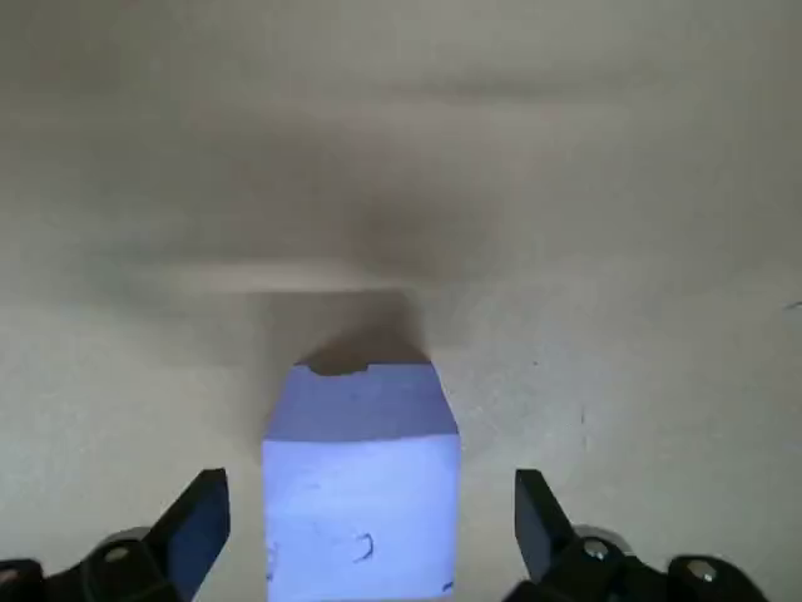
- What tool-frame translation puts the tip on the purple block, in metres? A rough figure will do.
- 0.00 m to the left, 0.02 m up, 0.02 m back
